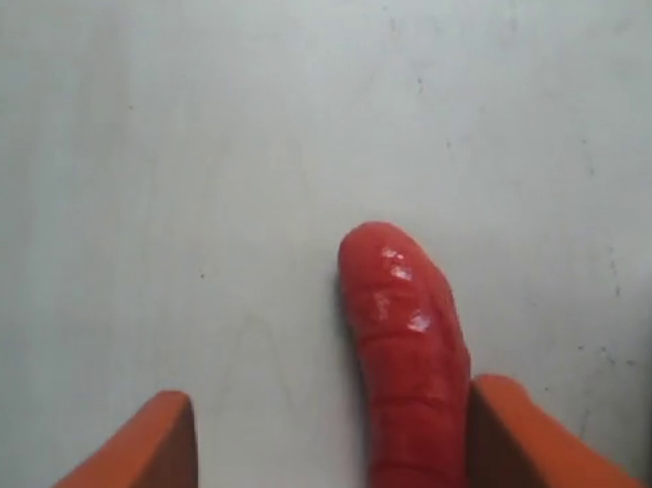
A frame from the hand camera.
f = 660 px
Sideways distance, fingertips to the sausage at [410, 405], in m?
right: 0.020m

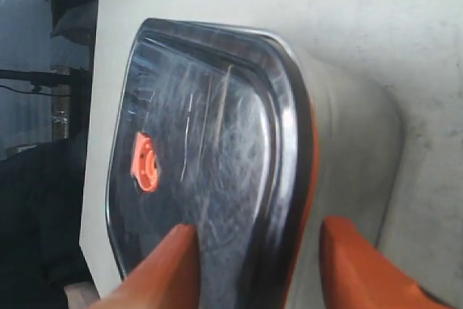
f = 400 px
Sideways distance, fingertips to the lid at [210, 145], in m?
left: 0.019m

